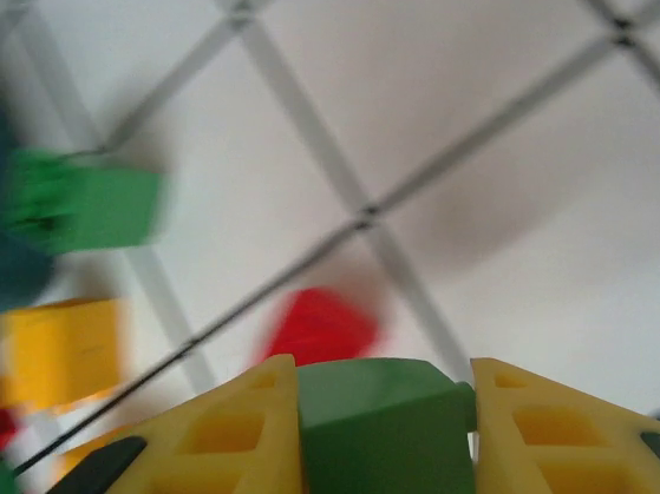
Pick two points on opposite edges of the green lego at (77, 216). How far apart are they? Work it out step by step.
True span ≈ 3.2 cm
Opposite edges: (71, 250), (88, 165)
Apparent span = √((88 − 71)² + (250 − 165)²) = 87 px
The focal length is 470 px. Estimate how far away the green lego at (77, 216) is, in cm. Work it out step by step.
Distance = focal length × true span ÷ apparent span = 470 × 3.2 ÷ 87 = 17.3 cm
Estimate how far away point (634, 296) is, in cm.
13.6
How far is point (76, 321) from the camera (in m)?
0.190
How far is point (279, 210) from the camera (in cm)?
18.0
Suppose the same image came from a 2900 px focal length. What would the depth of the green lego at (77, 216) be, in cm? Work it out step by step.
Distance = focal length × true span ÷ apparent span = 2900 × 3.2 ÷ 87 = 106.7 cm
